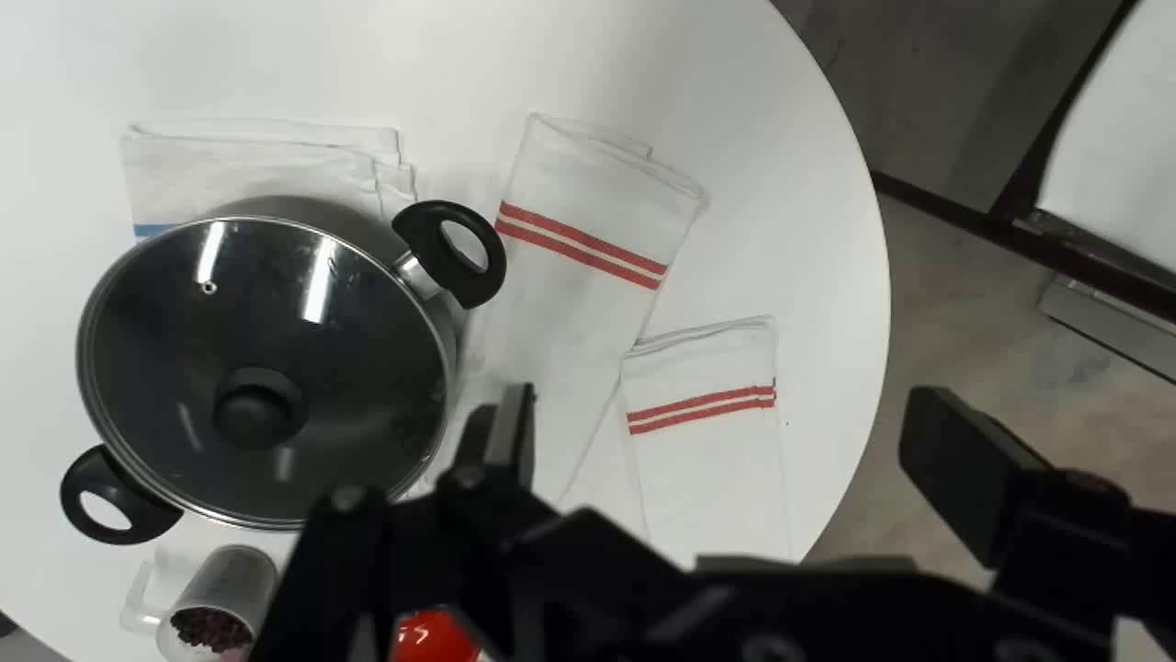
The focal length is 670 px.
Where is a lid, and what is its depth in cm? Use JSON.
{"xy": [263, 364], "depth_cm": 44.5}
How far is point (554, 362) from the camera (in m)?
0.599
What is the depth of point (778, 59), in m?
0.519
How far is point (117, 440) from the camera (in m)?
0.478
